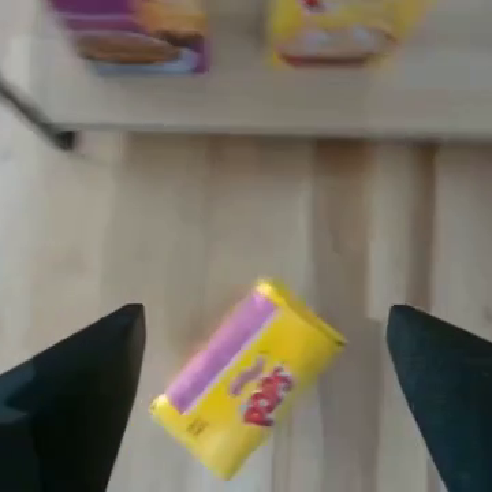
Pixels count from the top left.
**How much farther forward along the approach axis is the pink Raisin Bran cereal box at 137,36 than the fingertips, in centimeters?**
Roughly 16.4 cm

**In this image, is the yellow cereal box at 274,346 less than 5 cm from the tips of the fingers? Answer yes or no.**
No

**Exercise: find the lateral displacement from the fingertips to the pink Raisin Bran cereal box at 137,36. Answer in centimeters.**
Left 6.2 cm

